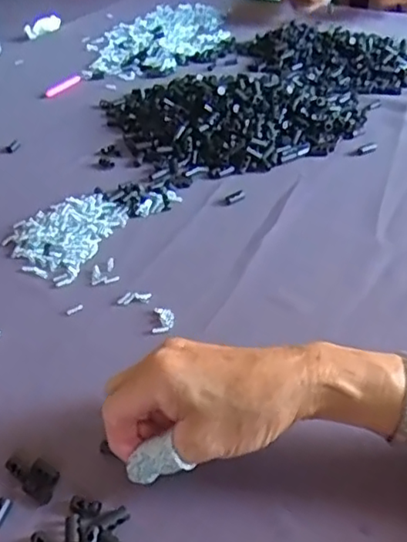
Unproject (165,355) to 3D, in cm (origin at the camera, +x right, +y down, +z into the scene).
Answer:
(-2.2, 4.8, 34.7)

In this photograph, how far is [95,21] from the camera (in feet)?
3.535

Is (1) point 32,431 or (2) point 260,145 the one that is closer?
(1) point 32,431

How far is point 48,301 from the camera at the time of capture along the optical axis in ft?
1.716

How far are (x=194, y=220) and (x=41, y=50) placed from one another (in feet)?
1.850

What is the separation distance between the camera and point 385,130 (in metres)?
0.695

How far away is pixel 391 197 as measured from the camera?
1.994 ft

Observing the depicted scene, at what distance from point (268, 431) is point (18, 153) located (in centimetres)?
52.7

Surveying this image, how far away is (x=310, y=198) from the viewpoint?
0.609 m

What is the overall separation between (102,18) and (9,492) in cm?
90.2

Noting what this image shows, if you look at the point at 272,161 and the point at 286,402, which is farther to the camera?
the point at 272,161

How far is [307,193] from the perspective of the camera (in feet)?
2.023

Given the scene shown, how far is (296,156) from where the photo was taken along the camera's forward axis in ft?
2.182

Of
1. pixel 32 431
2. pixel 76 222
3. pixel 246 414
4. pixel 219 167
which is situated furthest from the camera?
pixel 219 167

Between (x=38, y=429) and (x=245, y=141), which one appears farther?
(x=245, y=141)

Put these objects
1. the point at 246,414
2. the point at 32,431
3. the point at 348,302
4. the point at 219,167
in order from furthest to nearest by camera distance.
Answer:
the point at 219,167, the point at 348,302, the point at 32,431, the point at 246,414

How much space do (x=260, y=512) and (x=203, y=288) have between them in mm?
208

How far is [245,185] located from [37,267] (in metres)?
0.222

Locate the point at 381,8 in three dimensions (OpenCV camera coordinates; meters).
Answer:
(0.270, -0.398, 0.972)

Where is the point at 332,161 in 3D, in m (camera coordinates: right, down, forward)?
(0.135, -0.114, 0.658)

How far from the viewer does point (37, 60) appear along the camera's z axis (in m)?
0.965

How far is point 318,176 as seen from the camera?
63.7 cm

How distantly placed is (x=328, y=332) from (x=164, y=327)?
128 mm
